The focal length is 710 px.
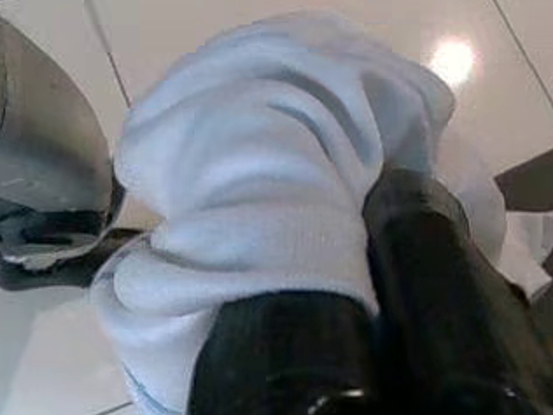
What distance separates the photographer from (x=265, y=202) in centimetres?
7.6

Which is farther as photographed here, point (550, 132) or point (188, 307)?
point (550, 132)

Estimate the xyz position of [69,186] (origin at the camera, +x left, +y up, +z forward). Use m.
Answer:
(0.134, 0.014, 0.470)

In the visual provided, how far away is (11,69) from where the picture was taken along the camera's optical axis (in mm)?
364

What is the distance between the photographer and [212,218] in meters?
0.08

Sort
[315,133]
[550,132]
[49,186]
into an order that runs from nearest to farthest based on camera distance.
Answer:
[315,133] → [49,186] → [550,132]

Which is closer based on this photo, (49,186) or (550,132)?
(49,186)

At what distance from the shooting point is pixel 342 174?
0.09 metres

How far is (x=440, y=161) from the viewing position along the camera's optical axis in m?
0.11

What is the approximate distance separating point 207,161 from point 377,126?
0.076ft

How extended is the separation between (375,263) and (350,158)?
0.78 inches

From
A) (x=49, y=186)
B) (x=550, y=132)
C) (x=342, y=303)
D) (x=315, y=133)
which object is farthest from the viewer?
(x=550, y=132)

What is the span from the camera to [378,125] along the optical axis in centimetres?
10.2

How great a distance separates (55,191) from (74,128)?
53 mm

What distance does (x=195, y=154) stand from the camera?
9.3cm

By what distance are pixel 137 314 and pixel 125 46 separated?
36.01 inches

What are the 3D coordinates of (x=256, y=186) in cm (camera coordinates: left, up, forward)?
(0.2, 0.2, 8.1)

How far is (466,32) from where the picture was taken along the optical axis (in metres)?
1.00

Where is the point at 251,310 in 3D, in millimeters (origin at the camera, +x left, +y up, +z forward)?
(2, -9, 64)

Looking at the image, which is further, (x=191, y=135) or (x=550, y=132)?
(x=550, y=132)

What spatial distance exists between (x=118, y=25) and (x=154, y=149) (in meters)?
0.91

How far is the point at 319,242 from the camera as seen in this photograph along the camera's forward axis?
2.72 inches
